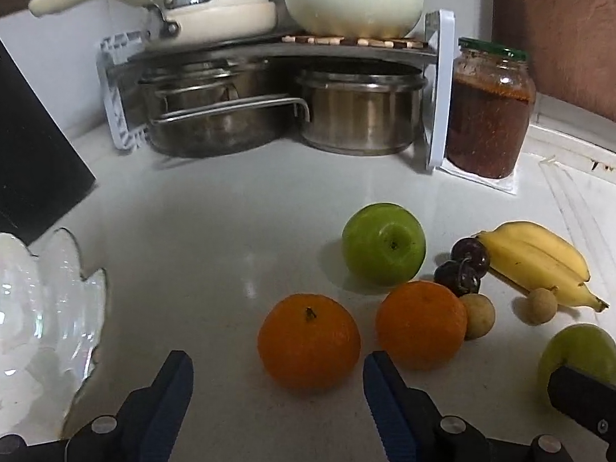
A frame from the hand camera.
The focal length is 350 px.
If this photo were flipped top-to-bottom, which side of the orange at (308,342) would the black knife block at (4,169) be on: right or left?
left
If the orange at (308,342) and the black knife block at (4,169) were packed into a tray keeping their left-to-right order from the photo, which end would the orange at (308,342) go in, left or right?
right
At a constant speed, which of the orange at (308,342) or the black knife block at (4,169) would the camera reach later if heading straight for it?
the black knife block
